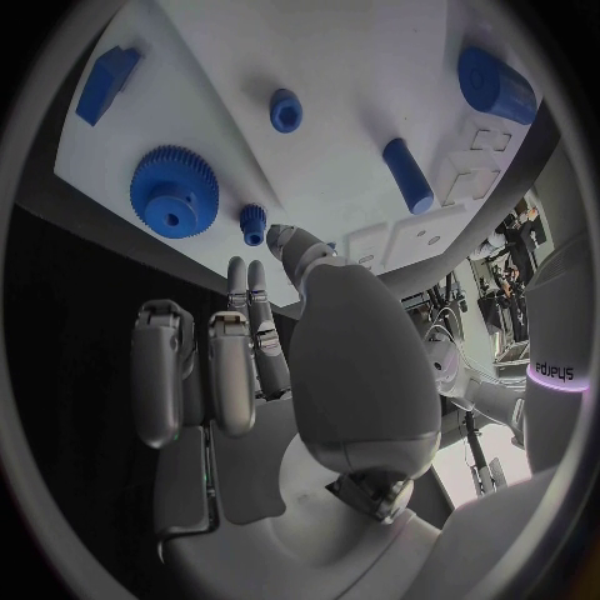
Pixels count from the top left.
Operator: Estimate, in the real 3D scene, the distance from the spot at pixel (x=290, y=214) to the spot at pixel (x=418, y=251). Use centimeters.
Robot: About 24.3 centimeters apart.
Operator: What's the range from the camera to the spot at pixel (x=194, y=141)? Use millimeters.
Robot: Approximately 67 millimeters.
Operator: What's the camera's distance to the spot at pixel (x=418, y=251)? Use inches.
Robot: The spot at pixel (x=418, y=251) sits about 9.4 inches away.
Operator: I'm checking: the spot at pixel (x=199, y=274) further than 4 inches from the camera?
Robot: Yes
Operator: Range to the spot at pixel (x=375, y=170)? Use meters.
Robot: Maybe 0.094 meters.
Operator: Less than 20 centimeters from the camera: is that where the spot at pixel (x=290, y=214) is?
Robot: Yes
